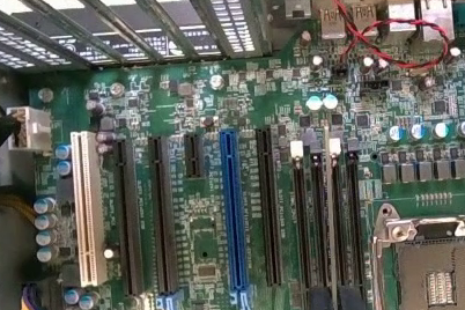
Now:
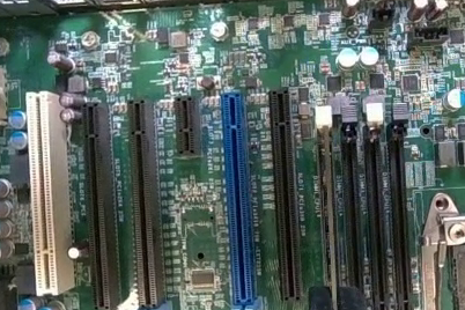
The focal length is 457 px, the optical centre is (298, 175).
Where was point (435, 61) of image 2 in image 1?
[381, 104]
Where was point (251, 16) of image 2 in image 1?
[241, 70]
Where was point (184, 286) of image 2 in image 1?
[192, 277]
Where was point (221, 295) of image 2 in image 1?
[221, 284]
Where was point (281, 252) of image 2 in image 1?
[267, 250]
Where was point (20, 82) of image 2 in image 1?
[62, 122]
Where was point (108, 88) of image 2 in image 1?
[131, 126]
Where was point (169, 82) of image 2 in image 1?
[178, 121]
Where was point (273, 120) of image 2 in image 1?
[259, 151]
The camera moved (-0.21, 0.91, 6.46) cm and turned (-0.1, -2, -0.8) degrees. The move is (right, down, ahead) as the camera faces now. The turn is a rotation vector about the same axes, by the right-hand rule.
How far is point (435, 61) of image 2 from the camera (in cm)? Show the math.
Match in image 1: (381, 104)
Lens distortion: small
With the camera's turn undone = (381, 104) rotated by (0.1, 2, 0.8) degrees = (399, 104)
Disparity in y = 104 - 61 = 43 px
Pixels from centre = 104 - 175 = -71 px
Depth = (focal length * move down - pixels from centre * move ahead) / disparity = (457 * 0.91 - (-71) * 6.46) / 43 = (415.87 - (-458.66)) / 43 = 874.53 / 43 = 20.3 cm
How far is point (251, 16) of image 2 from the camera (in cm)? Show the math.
Match in image 1: (241, 70)
Lens distortion: small
With the camera's turn undone = (241, 70) rotated by (0.1, 2, 0.8) degrees = (259, 69)
Disparity in y = 69 - 16 = 53 px
Pixels from centre = 69 - 175 = -106 px
Depth = (focal length * move down - pixels from centre * move ahead) / disparity = (457 * 0.91 - (-106) * 6.46) / 53 = (415.87 - (-684.76)) / 53 = 1100.63 / 53 = 20.8 cm
